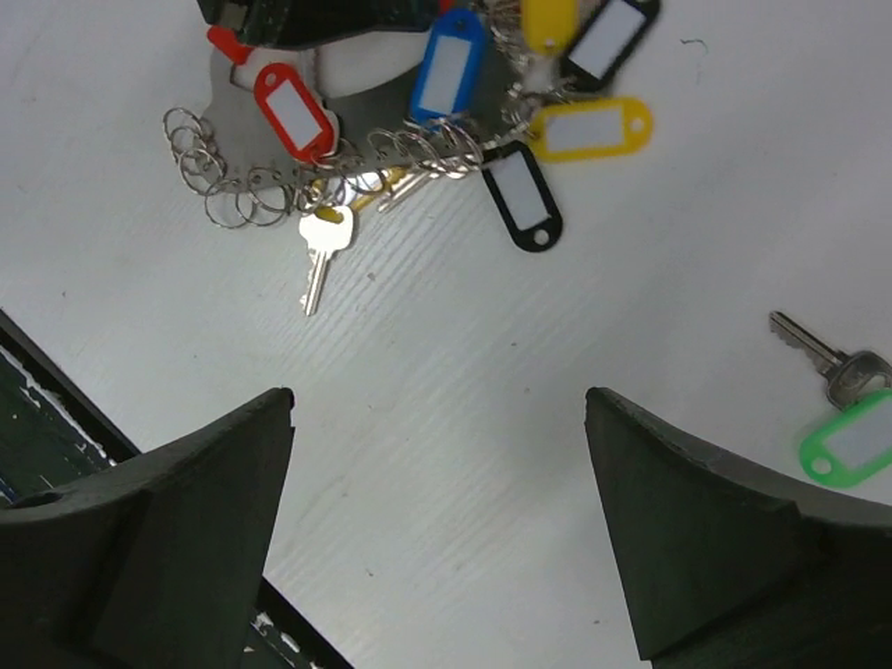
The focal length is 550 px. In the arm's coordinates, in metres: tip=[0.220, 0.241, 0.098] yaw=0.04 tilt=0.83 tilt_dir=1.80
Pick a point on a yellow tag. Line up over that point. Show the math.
Yellow tag: pixel (600, 128)
Going straight down, the gripper lands at: (481, 358)
Gap right in the image ≈ 0.048 m
Gap up in the image ≈ 0.094 m
Image right, in the arm's axes = (cos(yaw), sin(yaw)) = (cos(0.04), sin(0.04)) = (0.999, 0.040)
Image up, in the arm's axes = (-sin(yaw), cos(yaw)) = (-0.040, 0.999)
Move = gap right · image right + gap up · image up = 0.048 · (0.999, 0.040) + 0.094 · (-0.040, 0.999) = (0.044, 0.096) m
Goal = tip + move = (0.220, 0.241) + (0.044, 0.096) = (0.264, 0.337) m
Distance to move = √(0.044² + 0.096²) = 0.106 m
Lined up to begin with (within 0.02 m)? 0.106 ≥ 0.02, so no
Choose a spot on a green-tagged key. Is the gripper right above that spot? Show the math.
Green-tagged key: pixel (850, 449)
Going straight down, the gripper lands at: (481, 358)
Gap right in the image ≈ 0.141 m
Gap up in the image ≈ -0.029 m
Image right, in the arm's axes = (cos(yaw), sin(yaw)) = (cos(0.04), sin(0.04)) = (0.999, 0.040)
Image up, in the arm's axes = (-sin(yaw), cos(yaw)) = (-0.040, 0.999)
Move = gap right · image right + gap up · image up = 0.141 · (0.999, 0.040) + (-0.029) · (-0.040, 0.999) = (0.142, -0.023) m
Goal = tip + move = (0.220, 0.241) + (0.142, -0.023) = (0.362, 0.218) m
Distance to move = √(0.142² + (-0.023)²) = 0.144 m
Lined up (within 0.02 m)? 0.144 ≥ 0.02, so no
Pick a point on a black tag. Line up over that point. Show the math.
Black tag: pixel (512, 174)
Going straight down, the gripper lands at: (481, 358)
Gap right in the image ≈ 0.013 m
Gap up in the image ≈ 0.078 m
Image right, in the arm's axes = (cos(yaw), sin(yaw)) = (cos(0.04), sin(0.04)) = (0.999, 0.040)
Image up, in the arm's axes = (-sin(yaw), cos(yaw)) = (-0.040, 0.999)
Move = gap right · image right + gap up · image up = 0.013 · (0.999, 0.040) + 0.078 · (-0.040, 0.999) = (0.010, 0.078) m
Goal = tip + move = (0.220, 0.241) + (0.010, 0.078) = (0.230, 0.319) m
Distance to move = √(0.010² + 0.078²) = 0.079 m
Lined up to begin with (within 0.02 m)? 0.079 ≥ 0.02, so no
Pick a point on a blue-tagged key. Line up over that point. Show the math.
Blue-tagged key: pixel (450, 66)
Going straight down, the gripper lands at: (481, 358)
Gap right in the image ≈ -0.012 m
Gap up in the image ≈ 0.120 m
Image right, in the arm's axes = (cos(yaw), sin(yaw)) = (cos(0.04), sin(0.04)) = (0.999, 0.040)
Image up, in the arm's axes = (-sin(yaw), cos(yaw)) = (-0.040, 0.999)
Move = gap right · image right + gap up · image up = -0.012 · (0.999, 0.040) + 0.120 · (-0.040, 0.999) = (-0.017, 0.119) m
Goal = tip + move = (0.220, 0.241) + (-0.017, 0.119) = (0.203, 0.360) m
Distance to move = √((-0.017)² + 0.119²) = 0.120 m
Lined up to begin with (within 0.02 m)? 0.120 ≥ 0.02, so no
